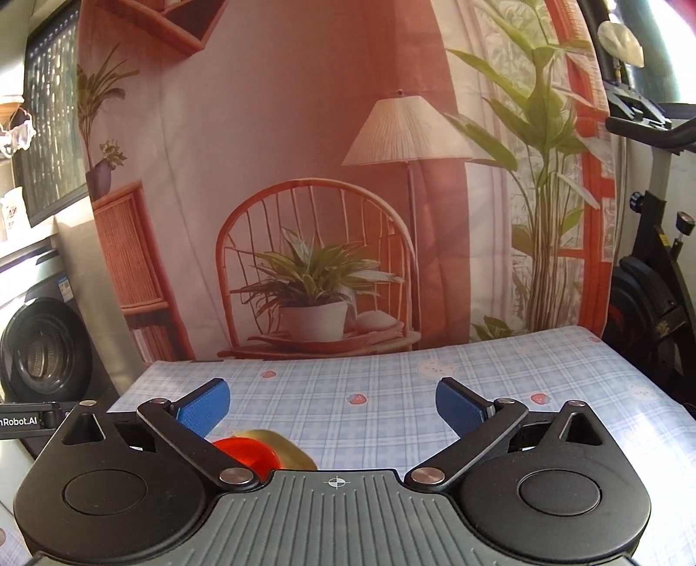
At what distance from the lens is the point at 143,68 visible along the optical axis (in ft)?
1.592

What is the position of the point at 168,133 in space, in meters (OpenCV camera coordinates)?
(-0.344, -0.356, 0.548)

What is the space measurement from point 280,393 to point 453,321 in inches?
15.71

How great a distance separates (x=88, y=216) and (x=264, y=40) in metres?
1.078

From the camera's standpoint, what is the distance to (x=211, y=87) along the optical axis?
0.506m

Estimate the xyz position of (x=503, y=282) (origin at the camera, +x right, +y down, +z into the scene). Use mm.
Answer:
(357, -45, 621)

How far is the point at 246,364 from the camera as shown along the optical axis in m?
0.627

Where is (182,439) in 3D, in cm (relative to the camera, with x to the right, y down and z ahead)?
(-3.7, 3.3, 6.8)

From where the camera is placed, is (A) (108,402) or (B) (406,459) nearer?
(B) (406,459)

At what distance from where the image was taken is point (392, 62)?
0.463 metres

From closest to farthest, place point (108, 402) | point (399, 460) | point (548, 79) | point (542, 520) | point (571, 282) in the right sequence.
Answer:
point (542, 520), point (399, 460), point (548, 79), point (571, 282), point (108, 402)

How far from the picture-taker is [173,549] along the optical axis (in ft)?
0.116

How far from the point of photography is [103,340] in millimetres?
1273

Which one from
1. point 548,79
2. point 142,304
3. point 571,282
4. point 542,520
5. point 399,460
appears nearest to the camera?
point 542,520

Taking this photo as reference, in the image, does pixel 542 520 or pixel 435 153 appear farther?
pixel 435 153

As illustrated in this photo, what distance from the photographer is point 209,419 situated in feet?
0.351

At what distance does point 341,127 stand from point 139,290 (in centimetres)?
59.5

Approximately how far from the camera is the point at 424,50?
446mm

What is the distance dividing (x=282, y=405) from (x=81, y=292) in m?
1.305

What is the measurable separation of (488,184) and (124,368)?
5.339 ft

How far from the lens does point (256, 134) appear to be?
0.544m

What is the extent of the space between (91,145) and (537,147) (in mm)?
1004

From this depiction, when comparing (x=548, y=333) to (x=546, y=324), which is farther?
(x=546, y=324)
